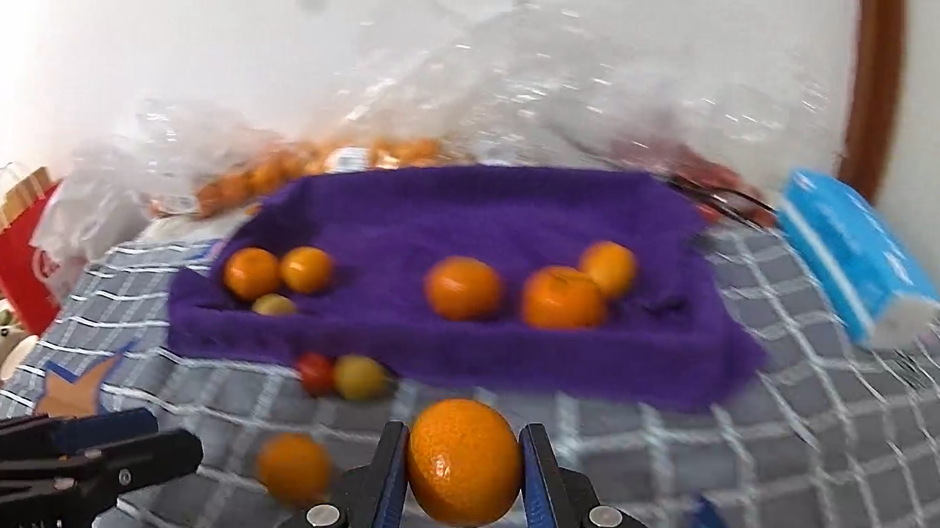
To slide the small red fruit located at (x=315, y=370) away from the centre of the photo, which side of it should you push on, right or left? right
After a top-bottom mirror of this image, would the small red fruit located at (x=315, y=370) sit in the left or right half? left
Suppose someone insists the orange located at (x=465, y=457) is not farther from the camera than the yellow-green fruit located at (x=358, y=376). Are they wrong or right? right
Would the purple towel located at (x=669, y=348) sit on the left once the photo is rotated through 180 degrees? yes
